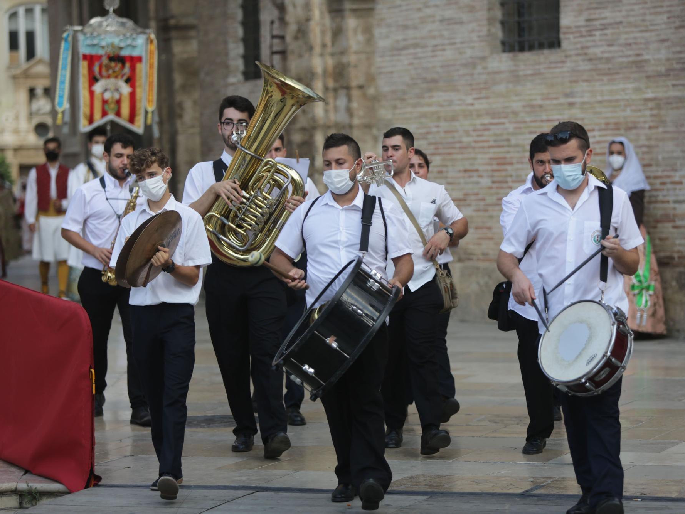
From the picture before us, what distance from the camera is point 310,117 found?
30135 millimetres

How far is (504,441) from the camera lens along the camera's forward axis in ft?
47.1

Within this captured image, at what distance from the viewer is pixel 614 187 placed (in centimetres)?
1110

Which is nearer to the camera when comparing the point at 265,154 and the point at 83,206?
the point at 265,154

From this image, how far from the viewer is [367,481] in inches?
430

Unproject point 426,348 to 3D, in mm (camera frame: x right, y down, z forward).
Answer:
(526, 570, 14116)

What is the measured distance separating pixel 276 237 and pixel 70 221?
3617 mm

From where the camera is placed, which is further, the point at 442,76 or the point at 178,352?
the point at 442,76

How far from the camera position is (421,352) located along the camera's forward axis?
1409cm

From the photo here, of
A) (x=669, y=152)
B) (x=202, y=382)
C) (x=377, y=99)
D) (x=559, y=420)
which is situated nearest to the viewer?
(x=559, y=420)

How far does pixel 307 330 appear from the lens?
34.8ft

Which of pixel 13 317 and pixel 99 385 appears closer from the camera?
pixel 13 317

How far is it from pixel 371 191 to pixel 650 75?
11.2 meters

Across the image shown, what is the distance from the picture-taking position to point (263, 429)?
542 inches

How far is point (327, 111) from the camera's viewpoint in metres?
29.9

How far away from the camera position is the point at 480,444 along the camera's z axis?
14282 mm

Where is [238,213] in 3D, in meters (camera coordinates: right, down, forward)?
(-0.62, -0.26, 13.54)

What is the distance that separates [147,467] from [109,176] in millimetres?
4058

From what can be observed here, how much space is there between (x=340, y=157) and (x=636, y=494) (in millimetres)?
2430

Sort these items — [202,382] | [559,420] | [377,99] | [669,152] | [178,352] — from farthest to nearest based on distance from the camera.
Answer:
1. [377,99]
2. [669,152]
3. [202,382]
4. [559,420]
5. [178,352]

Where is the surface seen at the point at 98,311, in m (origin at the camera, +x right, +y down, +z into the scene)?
(-1.79, 0.40, 16.60)

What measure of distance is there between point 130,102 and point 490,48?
7.64m

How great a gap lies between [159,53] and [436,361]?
23621 millimetres
